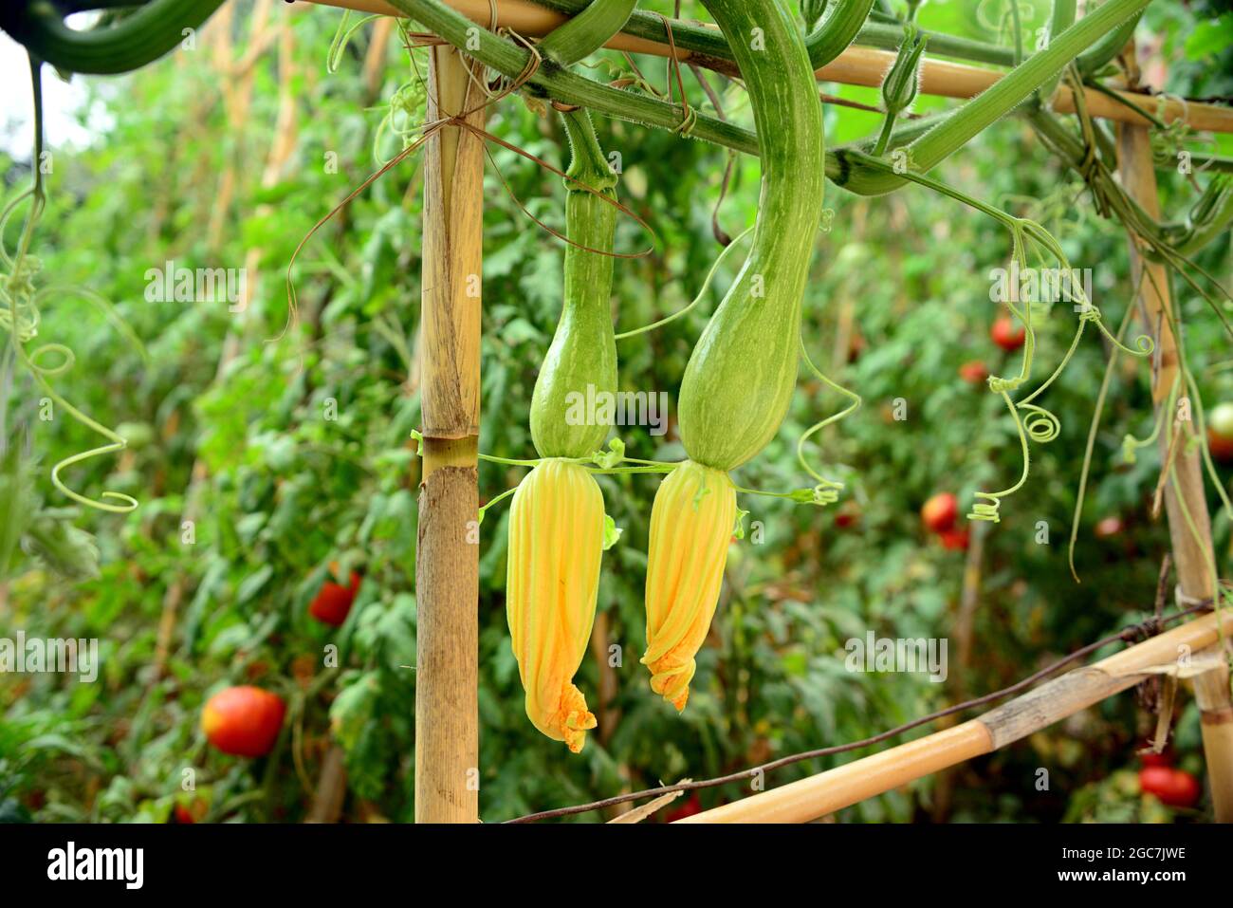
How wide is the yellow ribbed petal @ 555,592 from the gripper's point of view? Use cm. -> ~4.0 cm
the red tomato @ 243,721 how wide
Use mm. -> ~63 mm
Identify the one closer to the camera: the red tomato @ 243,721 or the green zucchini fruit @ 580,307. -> the green zucchini fruit
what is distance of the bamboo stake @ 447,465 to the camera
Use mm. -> ~688 mm
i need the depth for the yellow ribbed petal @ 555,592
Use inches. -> ~25.6 in
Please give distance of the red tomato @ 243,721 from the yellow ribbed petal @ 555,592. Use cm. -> ~81.7 cm
